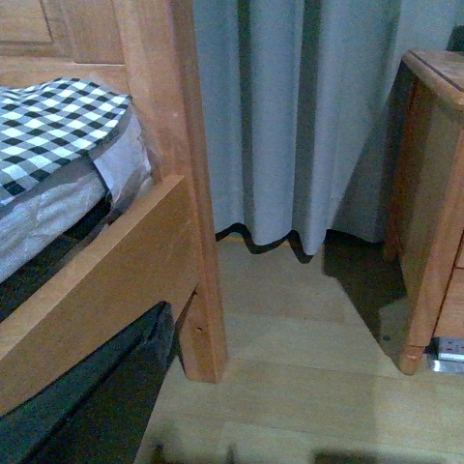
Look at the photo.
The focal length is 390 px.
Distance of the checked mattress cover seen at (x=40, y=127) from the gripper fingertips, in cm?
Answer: 32.6 cm
